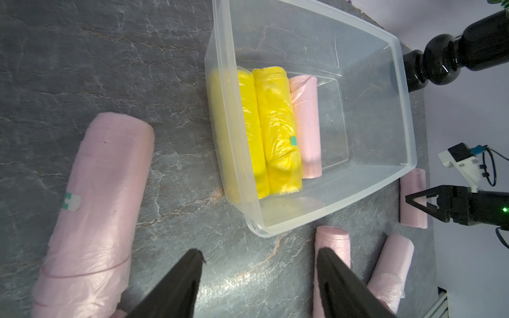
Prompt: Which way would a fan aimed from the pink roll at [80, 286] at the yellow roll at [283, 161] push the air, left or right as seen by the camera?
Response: Right.

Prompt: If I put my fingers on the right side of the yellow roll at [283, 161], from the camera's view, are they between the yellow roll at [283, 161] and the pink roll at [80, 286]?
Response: No.

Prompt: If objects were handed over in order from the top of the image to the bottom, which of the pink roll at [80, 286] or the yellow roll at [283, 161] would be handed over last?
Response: The pink roll.

